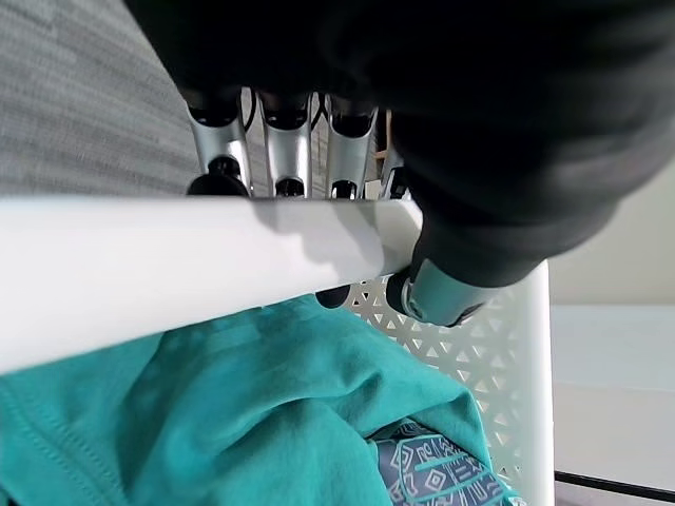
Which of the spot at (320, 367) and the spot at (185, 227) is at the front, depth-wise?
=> The spot at (185, 227) sits closer.
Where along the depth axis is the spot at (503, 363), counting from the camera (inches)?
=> Maybe 7.5 in.
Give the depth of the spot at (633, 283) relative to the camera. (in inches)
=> Depth: 42.8 in.
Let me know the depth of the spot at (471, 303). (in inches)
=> That's 3.7 in.
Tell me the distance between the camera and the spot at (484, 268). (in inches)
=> About 3.1 in from the camera.
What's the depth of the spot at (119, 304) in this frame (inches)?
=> Around 2.6 in.
